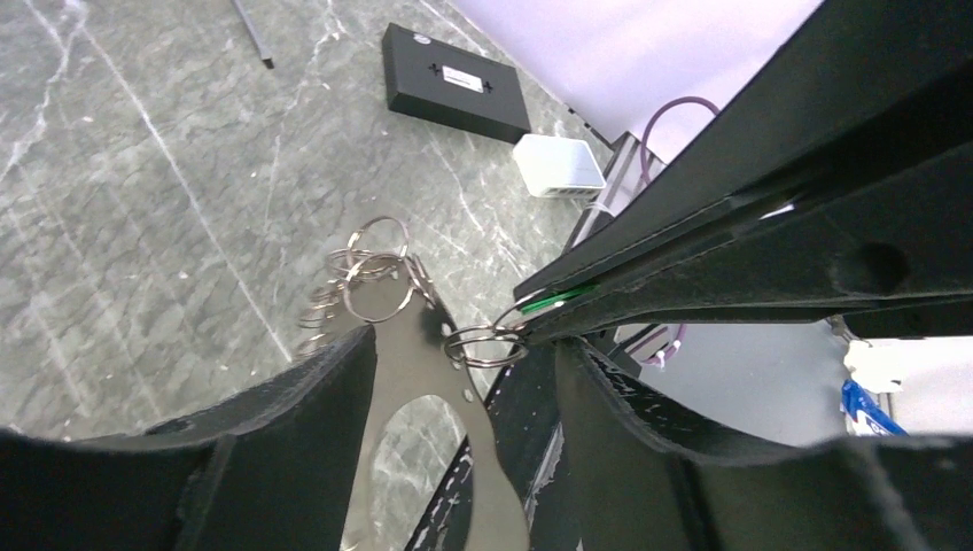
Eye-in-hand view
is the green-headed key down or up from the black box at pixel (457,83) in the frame Down.
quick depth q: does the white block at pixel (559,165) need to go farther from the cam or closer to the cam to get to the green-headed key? Closer.
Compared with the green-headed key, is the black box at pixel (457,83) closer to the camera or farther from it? Farther.
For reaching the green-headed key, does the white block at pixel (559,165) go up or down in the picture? Down.
